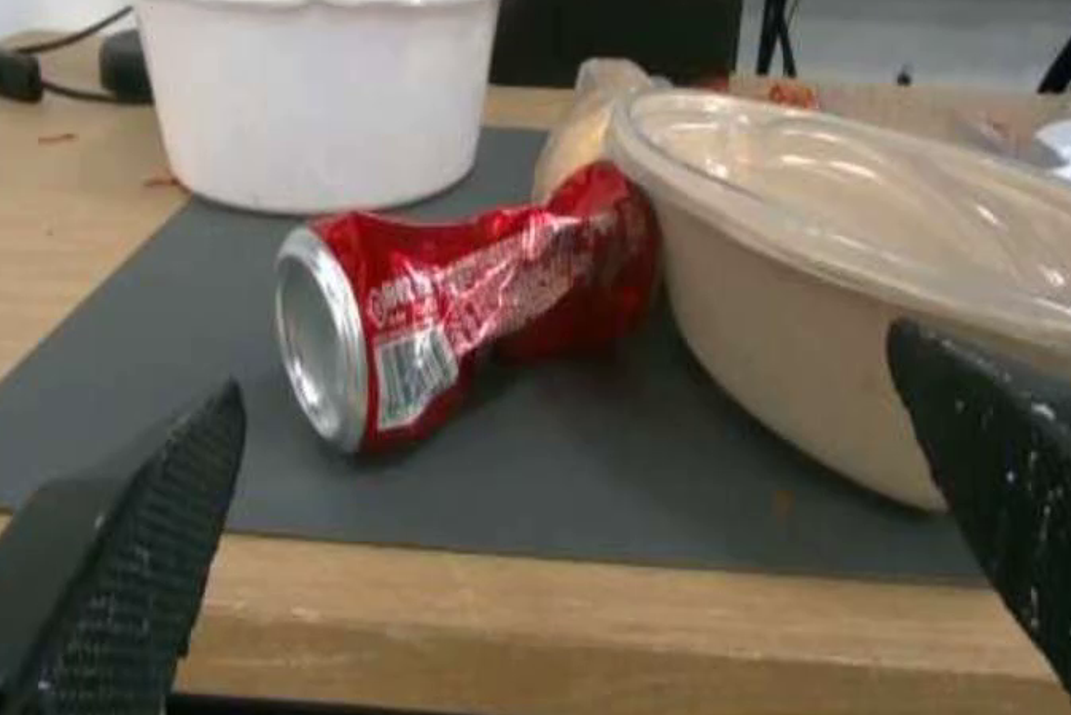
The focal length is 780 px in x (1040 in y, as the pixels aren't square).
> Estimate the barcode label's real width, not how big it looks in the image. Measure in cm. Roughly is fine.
3 cm
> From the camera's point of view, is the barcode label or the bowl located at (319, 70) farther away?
the bowl
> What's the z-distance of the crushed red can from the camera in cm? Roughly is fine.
24 cm
